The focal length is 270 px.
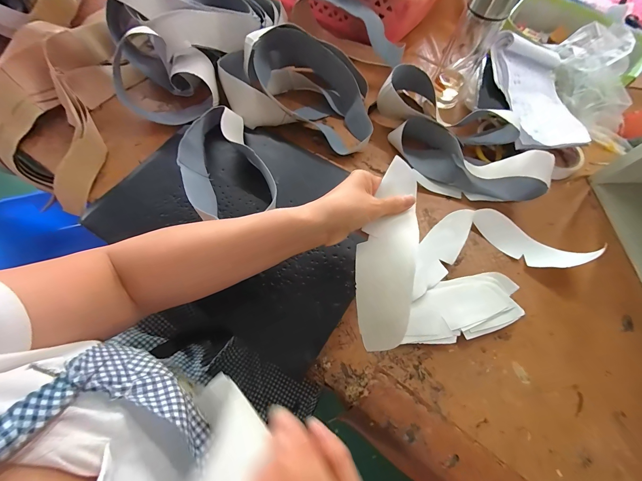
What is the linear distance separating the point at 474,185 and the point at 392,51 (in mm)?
326

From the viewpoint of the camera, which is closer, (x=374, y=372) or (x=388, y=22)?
(x=374, y=372)

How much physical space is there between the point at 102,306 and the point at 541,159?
0.615 m

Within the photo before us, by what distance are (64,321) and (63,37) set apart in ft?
1.790

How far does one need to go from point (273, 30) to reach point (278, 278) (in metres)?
0.415

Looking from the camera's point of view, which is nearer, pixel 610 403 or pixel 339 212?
pixel 339 212

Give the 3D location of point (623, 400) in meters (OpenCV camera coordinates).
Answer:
(0.412, 0.219, 0.368)

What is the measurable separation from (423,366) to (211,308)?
30.6 centimetres

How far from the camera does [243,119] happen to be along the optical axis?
48.8cm

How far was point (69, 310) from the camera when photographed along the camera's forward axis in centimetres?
24.0

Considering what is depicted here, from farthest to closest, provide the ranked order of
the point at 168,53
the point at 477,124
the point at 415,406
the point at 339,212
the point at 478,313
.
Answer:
the point at 477,124
the point at 168,53
the point at 478,313
the point at 415,406
the point at 339,212

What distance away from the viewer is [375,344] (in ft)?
1.033

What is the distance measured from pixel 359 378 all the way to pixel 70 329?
318 mm

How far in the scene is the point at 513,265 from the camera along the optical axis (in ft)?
1.448

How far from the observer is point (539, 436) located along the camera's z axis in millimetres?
351

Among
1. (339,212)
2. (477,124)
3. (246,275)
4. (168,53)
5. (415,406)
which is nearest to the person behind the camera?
(339,212)

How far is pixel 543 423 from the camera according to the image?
14.04 inches

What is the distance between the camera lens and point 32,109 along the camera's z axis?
47.5cm

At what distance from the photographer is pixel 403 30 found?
0.611 m

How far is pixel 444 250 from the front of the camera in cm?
43.5

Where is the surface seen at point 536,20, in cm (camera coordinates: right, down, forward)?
(51.0, -52.2, 64.2)

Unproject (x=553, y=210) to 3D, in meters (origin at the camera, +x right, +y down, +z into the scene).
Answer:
(0.415, -0.053, 0.483)

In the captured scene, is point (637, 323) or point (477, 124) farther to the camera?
point (477, 124)
